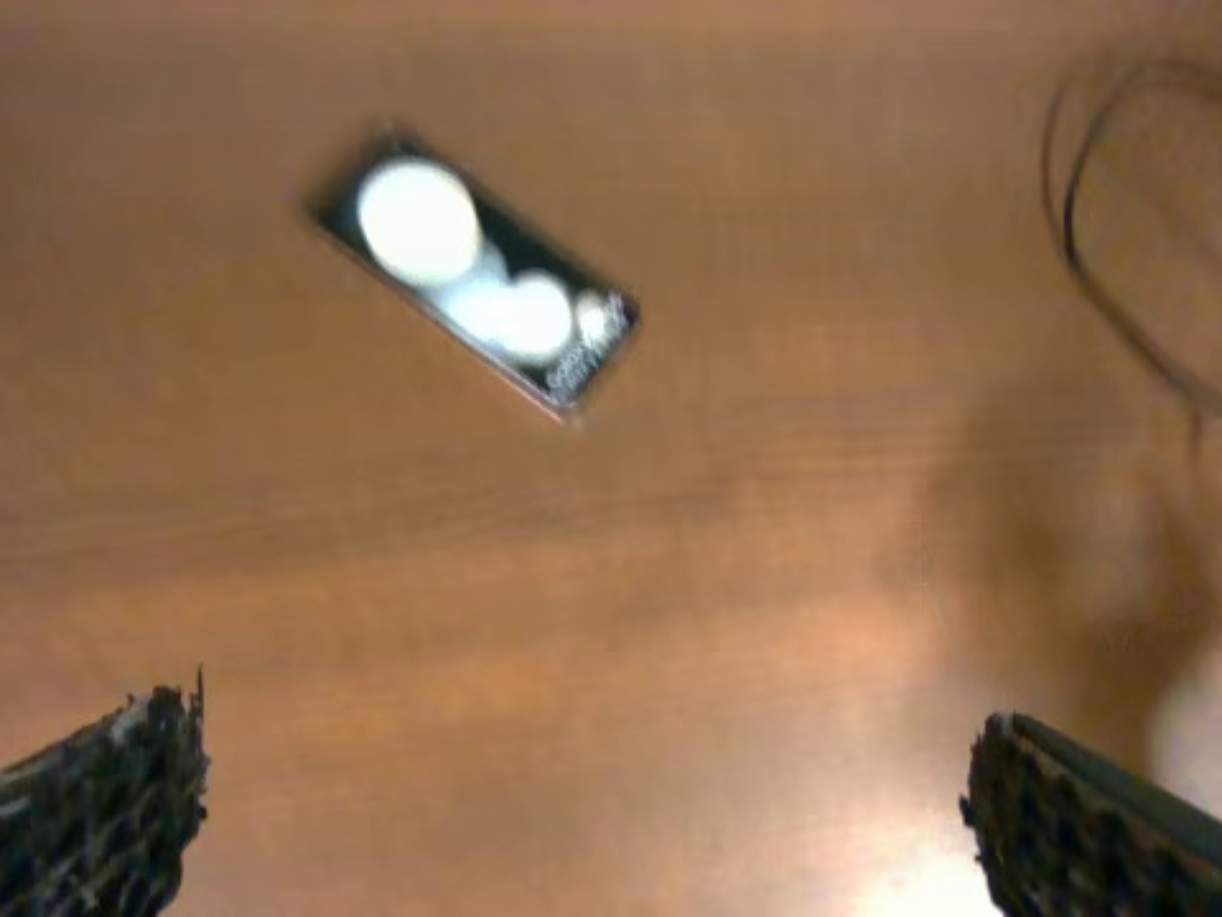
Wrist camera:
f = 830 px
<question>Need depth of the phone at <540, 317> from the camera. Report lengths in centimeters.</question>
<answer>Approximately 42.0 cm</answer>
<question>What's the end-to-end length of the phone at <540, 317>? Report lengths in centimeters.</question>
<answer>Approximately 16.4 cm</answer>
